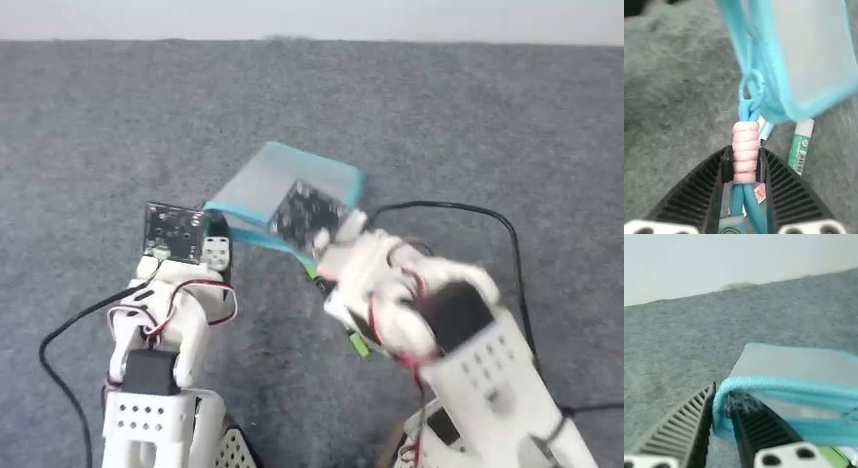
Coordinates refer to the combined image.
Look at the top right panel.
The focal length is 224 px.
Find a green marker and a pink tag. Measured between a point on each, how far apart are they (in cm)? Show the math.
Green marker: pixel (799, 147), depth ≈ 27.8 cm
Pink tag: pixel (746, 134), depth ≈ 13.5 cm
Gap in the image plane ≈ 6.2 cm
Depth gap = 27.8 - 13.5 = 14.3 cm
Straight-line distance = √(gap in the image plane² + depth gap²) = √(6.2² + 14.3²) = 15.6 cm
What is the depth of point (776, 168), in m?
0.116
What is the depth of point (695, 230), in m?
0.074
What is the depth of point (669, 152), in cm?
25.6
